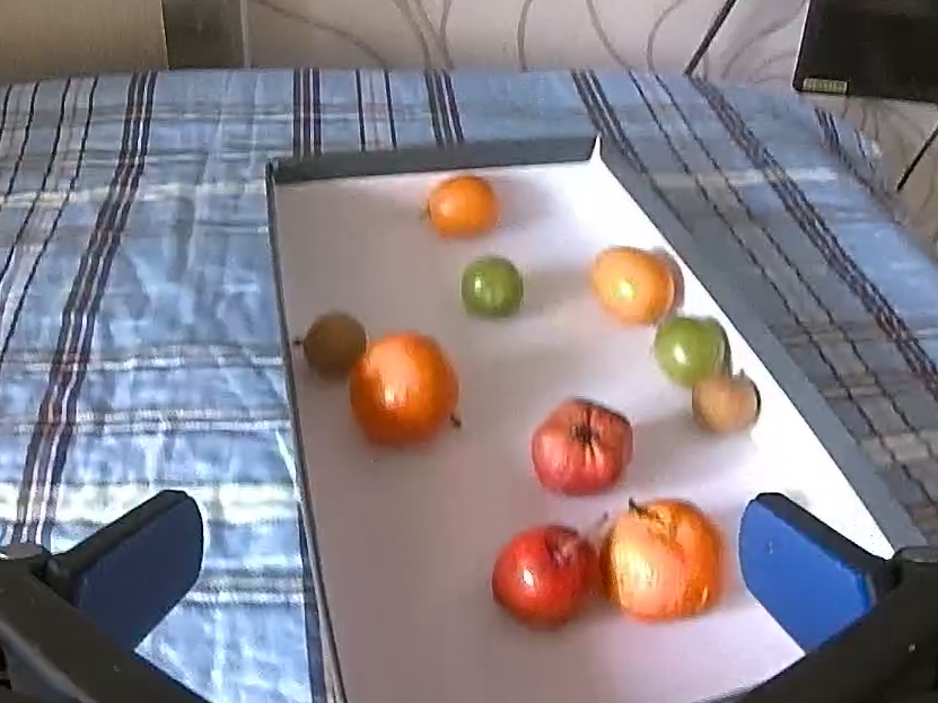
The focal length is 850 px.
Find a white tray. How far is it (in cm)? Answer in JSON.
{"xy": [409, 530], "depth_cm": 27.1}
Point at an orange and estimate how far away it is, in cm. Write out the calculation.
Location: (403, 383)
Opposite edges: (392, 335), (414, 443)
Span in the image = √((414 - 392)² + (443 - 335)²) = 110 px
True span ≈ 3.8 cm
Distance = focal length · true span / span in the image = 850 · 3.8 / 110 = 29.4 cm
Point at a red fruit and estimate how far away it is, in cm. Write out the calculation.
Location: (585, 444)
Opposite edges: (532, 438), (630, 457)
Span in the image = √((630 - 532)² + (457 - 438)²) = 100 px
True span ≈ 3.3 cm
Distance = focal length · true span / span in the image = 850 · 3.3 / 100 = 28.1 cm
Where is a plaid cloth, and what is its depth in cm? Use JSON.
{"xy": [14, 322], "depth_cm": 35.0}
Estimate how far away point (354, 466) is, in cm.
29.1
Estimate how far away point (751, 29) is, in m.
0.699
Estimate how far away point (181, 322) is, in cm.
35.8
